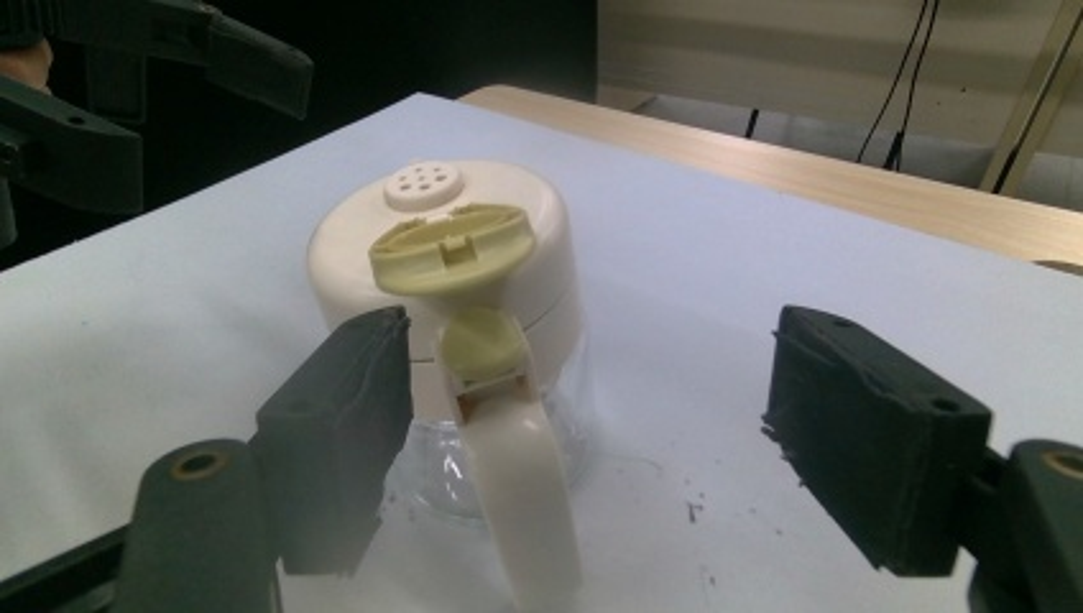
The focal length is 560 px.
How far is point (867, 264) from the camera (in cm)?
29.5
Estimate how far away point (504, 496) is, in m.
0.13
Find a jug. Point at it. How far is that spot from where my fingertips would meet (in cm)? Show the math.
Where the fingertips would meet: at (584, 338), depth ~ 11.2 cm
Jug: at (445, 241), depth ~ 10.6 cm
Ahead = object depth - fingertip depth = 10.6 - 11.2 = -0.6 cm
Right of the fingertips ~ -2.7 cm
Down from the fingertips ~ -1.9 cm
Distance = sqrt(ahead**2 + right**2 + down**2) = sqrt((-0.6)**2 + (-2.7)**2 + (-1.9)**2) = 3.4 cm
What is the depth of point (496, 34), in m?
1.06
